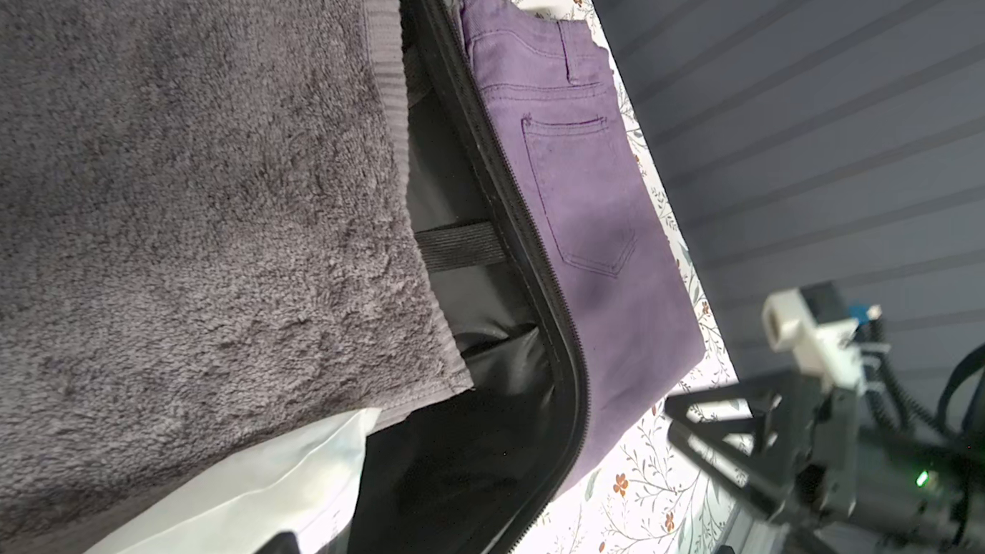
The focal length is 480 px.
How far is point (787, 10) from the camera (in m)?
0.495
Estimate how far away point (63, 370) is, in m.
0.161
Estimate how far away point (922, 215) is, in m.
0.483
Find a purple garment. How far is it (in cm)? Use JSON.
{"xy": [541, 67], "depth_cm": 43.1}
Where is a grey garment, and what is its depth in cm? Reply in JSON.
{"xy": [140, 282], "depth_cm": 17.7}
